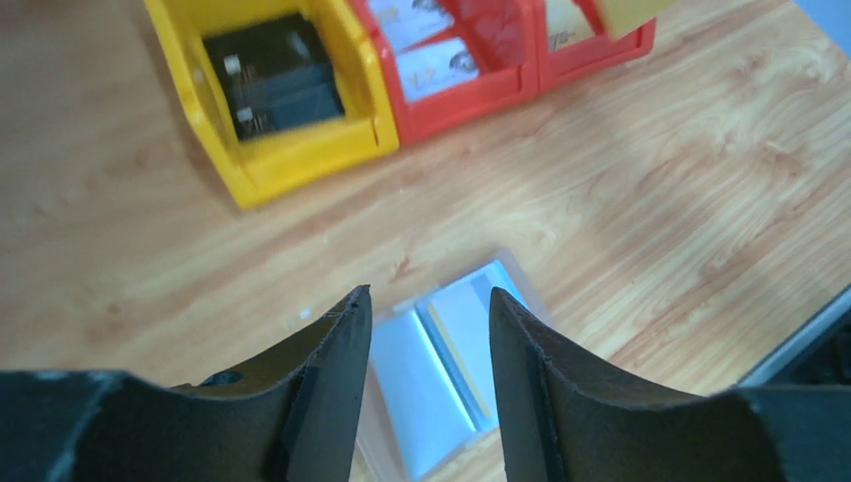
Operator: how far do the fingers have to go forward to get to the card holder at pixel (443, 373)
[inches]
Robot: Roughly 1.4 inches.
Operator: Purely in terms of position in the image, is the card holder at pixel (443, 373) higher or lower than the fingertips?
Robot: Lower.
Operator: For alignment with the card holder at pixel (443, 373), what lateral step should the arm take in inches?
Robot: 0.3 inches right.
